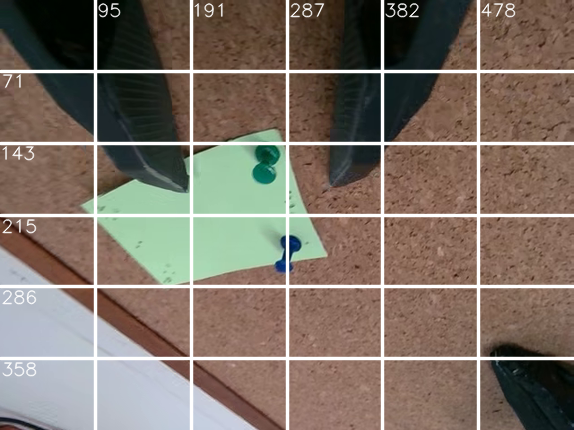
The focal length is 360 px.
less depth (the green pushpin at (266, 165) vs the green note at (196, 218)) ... the green pushpin
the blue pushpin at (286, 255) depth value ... 4.8 in
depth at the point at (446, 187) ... 4.2 in
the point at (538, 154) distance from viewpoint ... 3.7 in
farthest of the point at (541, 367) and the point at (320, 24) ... the point at (541, 367)
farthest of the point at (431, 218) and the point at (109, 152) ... the point at (431, 218)
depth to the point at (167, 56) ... 3.7 in
